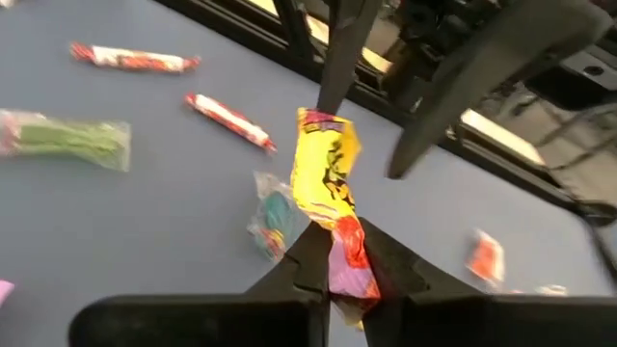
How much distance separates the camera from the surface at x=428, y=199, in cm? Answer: Close to 33.3 centimetres.
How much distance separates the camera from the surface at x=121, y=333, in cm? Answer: Close to 3.6 centimetres.
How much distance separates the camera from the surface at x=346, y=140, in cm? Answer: Close to 10.9 centimetres.
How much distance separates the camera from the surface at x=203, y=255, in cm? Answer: Close to 18.3 centimetres.
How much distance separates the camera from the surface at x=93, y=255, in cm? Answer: Close to 15.6 centimetres.
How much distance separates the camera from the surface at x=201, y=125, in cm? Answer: Close to 24.2 centimetres.
